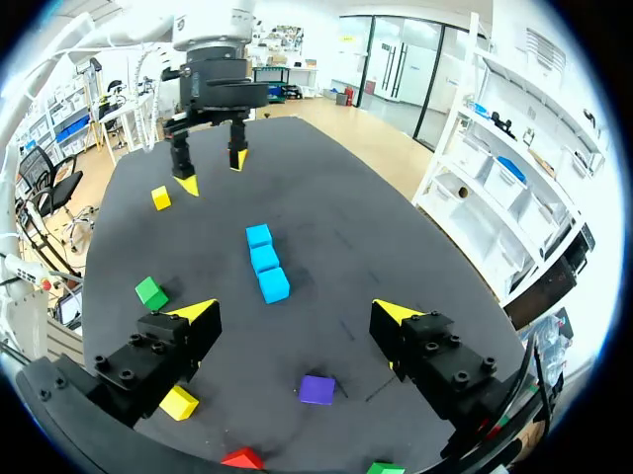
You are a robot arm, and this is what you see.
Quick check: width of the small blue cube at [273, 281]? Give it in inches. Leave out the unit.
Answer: 1.3
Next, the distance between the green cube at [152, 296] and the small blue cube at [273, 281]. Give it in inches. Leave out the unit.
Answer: 6.2
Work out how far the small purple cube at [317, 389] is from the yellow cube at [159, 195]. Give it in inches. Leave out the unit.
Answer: 15.5
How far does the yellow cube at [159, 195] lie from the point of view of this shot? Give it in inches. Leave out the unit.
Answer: 12.7
